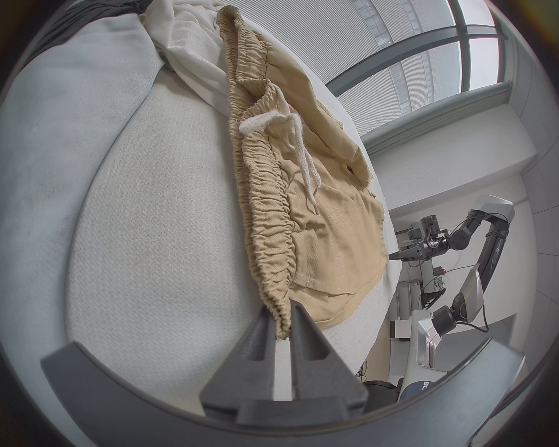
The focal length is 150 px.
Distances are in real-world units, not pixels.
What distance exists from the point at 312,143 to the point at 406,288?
101.11 inches

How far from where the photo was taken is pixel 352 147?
0.203m

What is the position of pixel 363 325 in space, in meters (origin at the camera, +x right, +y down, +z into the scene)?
(0.132, 0.159, 0.189)

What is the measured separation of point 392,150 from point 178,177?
228.5 centimetres

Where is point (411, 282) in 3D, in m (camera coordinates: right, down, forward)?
(2.003, 0.885, 1.734)

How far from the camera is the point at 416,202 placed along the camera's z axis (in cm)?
145.7

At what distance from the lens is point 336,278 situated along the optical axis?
0.141 meters

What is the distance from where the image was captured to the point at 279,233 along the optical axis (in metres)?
0.092

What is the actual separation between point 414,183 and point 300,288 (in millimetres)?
2122

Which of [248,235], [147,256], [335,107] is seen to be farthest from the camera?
[335,107]

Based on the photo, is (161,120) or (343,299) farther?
(343,299)

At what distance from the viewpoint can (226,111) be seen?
0.365 feet

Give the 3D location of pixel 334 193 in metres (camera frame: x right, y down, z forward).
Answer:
(0.068, -0.038, 0.178)

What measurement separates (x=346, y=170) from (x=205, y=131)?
0.748 feet

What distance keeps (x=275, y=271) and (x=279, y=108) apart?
120mm

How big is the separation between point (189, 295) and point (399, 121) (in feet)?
6.722

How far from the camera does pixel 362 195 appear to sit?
28.4 centimetres

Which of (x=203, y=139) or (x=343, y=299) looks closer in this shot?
(x=203, y=139)

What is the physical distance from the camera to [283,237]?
9.3cm

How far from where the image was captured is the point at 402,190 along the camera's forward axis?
1501mm

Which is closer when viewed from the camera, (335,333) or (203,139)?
(203,139)

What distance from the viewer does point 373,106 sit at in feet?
3.711

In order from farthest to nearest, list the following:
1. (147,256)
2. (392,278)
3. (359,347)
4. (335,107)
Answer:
1. (335,107)
2. (392,278)
3. (359,347)
4. (147,256)
